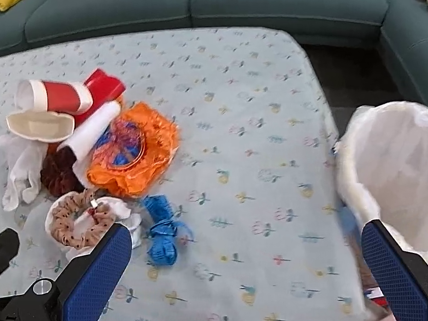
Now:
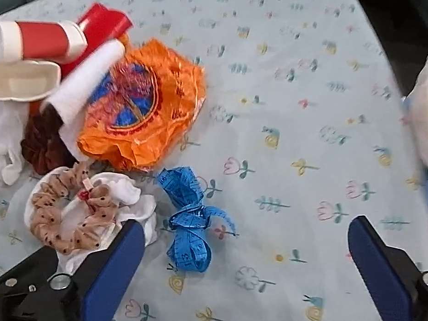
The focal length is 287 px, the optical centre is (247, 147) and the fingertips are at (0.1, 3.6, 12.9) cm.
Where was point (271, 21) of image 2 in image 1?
[232, 87]
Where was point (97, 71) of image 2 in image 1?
[100, 124]
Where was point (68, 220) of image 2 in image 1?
[79, 227]
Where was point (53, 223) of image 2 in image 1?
[68, 229]
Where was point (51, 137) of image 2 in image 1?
[65, 170]
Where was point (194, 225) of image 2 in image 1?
[166, 232]
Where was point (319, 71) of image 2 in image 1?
[263, 127]
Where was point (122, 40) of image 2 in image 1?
[118, 100]
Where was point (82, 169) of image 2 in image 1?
[90, 193]
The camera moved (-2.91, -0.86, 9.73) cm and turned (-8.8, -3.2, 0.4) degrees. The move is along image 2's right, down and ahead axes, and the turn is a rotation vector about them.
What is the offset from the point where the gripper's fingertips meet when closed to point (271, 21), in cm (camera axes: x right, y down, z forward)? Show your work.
Match in image 1: (232, 87)
Lens distortion: too large to triangulate
Depth: about 31.1 cm
Right of the camera: about 2.8 cm
Down from the camera: about -14.7 cm
Offset = (right, down, depth) - fingertips = (2.8, -14.7, 31.1) - (0.1, 3.6, 12.9) = (2.7, -18.3, 18.2) cm
Between the fingers? no
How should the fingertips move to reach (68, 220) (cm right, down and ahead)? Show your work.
Match in image 1: (79, 227)
Lens distortion: too large to triangulate
Depth: about 17.6 cm
Right of the camera: about -13.2 cm
Down from the camera: about 5.4 cm
Offset = (right, down, depth) - fingertips = (-13.2, 5.4, 17.6) - (0.1, 3.6, 12.9) = (-13.3, 1.8, 4.7) cm
Between the fingers? no
